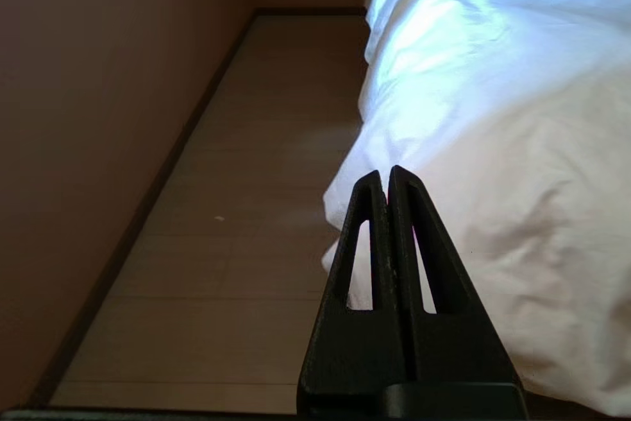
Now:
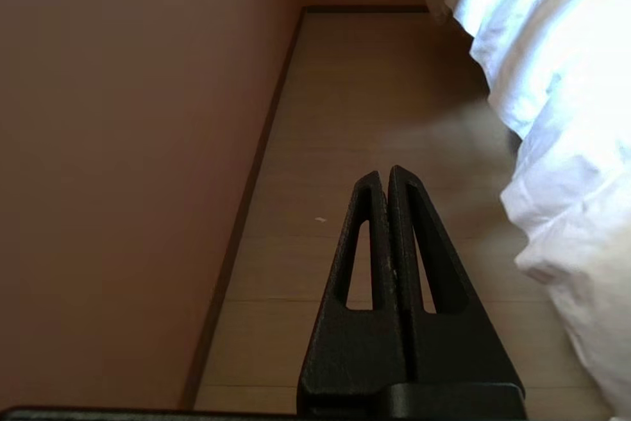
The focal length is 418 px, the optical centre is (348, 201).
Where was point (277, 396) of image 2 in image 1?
[135, 392]
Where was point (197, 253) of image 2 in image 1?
[66, 251]
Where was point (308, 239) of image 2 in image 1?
[203, 238]
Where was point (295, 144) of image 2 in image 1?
[214, 145]
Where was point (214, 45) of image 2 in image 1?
[97, 47]
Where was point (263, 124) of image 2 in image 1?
[182, 125]
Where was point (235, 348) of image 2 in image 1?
[106, 344]
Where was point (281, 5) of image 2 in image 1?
[215, 8]
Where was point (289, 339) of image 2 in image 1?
[161, 335]
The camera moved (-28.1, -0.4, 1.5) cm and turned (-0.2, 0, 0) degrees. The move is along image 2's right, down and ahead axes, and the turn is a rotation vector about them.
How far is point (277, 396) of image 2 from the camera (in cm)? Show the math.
In image 1: (135, 392)
Lens distortion: small
With the camera's turn undone = (135, 392) rotated by (0.2, 0, 0) degrees = (135, 390)
Parallax in x = 135 - 277 = -142 px
Pixels from centre = 135 - 348 = -213 px
Depth = (focal length × move right - pixels from centre × move ahead) / parallax = (418 × (-28.1) - (-213) × 1.5) / (-142) = (-11745.8 - (-319.5)) / (-142) = -11426.3 / (-142) = 80.5 cm
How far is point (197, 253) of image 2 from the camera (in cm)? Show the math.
In image 1: (66, 251)
Lens distortion: small
With the camera's turn undone = (66, 251) rotated by (0.2, 0, 0) degrees = (66, 250)
Parallax in x = 66 - 197 = -131 px
Pixels from centre = 66 - 348 = -282 px
Depth = (focal length × move right - pixels from centre × move ahead) / parallax = (418 × (-28.1) - (-282) × 1.5) / (-131) = (-11745.8 - (-423)) / (-131) = -11322.8 / (-131) = 86.4 cm
